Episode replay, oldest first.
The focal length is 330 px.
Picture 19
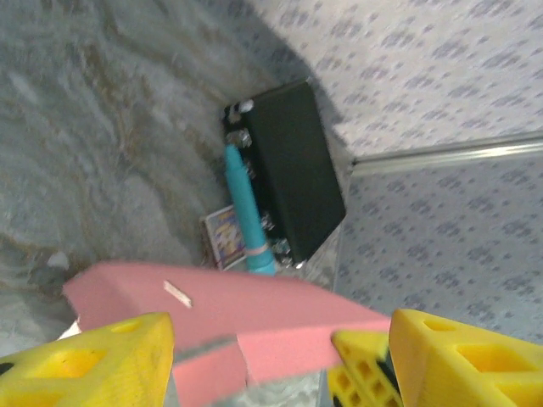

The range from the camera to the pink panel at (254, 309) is 24 cm.
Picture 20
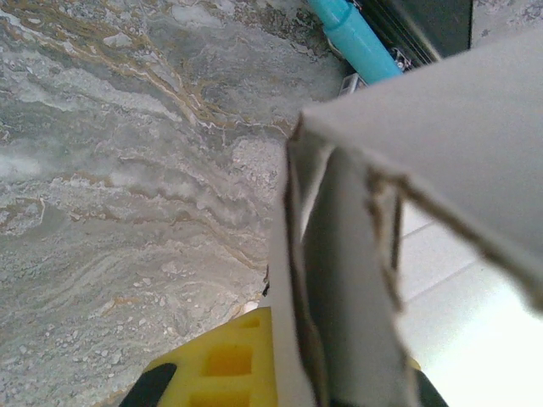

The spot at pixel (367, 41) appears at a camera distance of 30 cm.
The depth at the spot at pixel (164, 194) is 21 cm.
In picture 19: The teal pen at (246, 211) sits 52 cm from the camera.
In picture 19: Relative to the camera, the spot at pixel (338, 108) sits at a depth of 75 cm.
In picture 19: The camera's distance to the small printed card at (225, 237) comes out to 51 cm.
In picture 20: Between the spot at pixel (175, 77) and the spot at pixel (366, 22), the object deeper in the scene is the spot at pixel (366, 22).
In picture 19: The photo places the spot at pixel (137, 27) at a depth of 43 cm.
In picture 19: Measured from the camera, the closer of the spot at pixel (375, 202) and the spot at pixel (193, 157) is the spot at pixel (193, 157).
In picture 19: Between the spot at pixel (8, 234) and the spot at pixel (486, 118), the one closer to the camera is the spot at pixel (8, 234).
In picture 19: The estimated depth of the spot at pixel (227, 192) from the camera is 54 cm.
